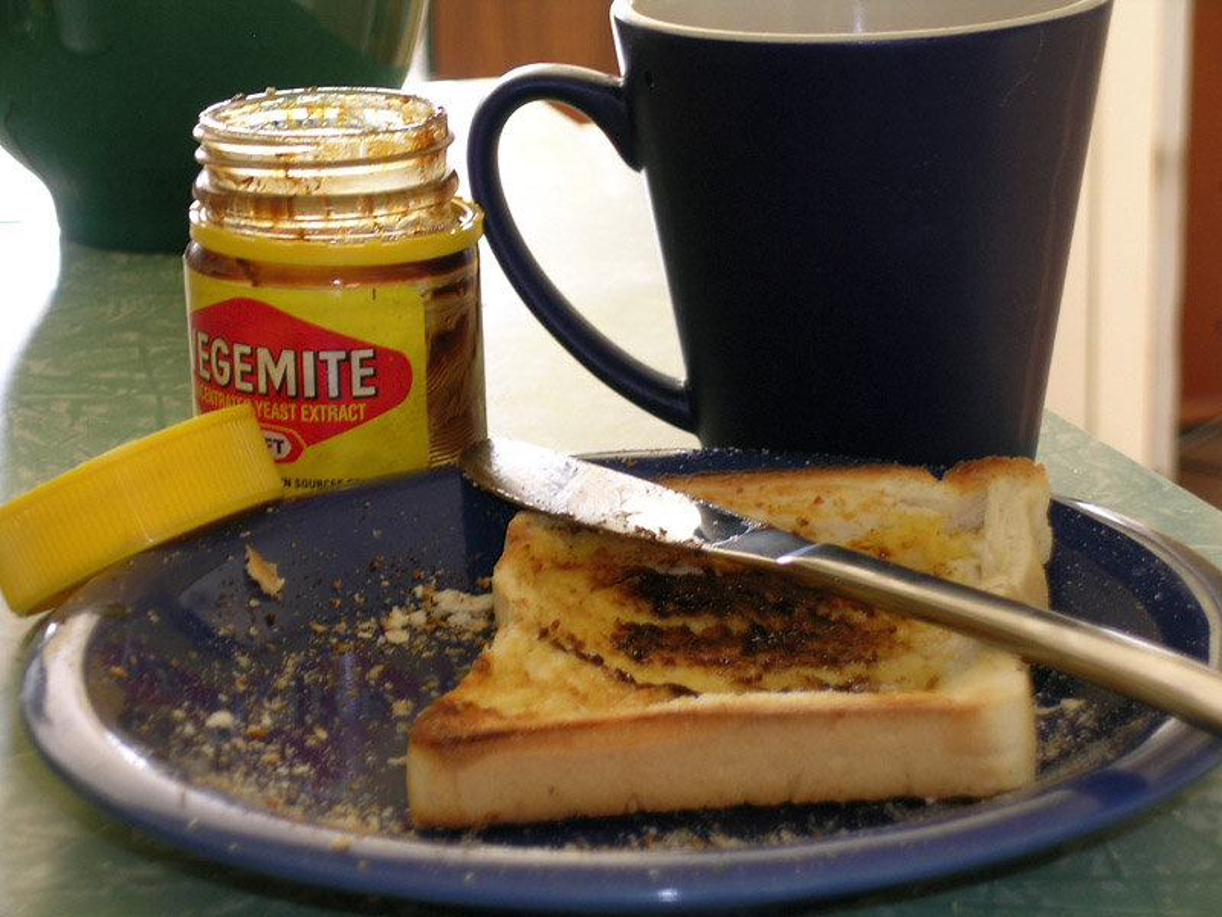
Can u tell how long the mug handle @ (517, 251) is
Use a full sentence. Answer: The estimated length of the mug handle @ (517, 251) is 81 mm.
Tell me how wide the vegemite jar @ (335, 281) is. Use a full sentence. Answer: The real width of the vegemite jar @ (335, 281) is roughly 58 mm.
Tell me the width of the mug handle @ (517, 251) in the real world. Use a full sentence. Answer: For the mug handle @ (517, 251), the width is 37 mm.
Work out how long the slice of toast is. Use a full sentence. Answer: The length of the slice of toast is about 109 mm.
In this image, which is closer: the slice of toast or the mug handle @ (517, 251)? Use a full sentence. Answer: From the camera's viewpoint, the closer of the slice of toast and the mug handle @ (517, 251) is the slice of toast.
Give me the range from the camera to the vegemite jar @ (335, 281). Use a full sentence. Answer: Seen from the camera, the vegemite jar @ (335, 281) lies at a depth of 464 mm.
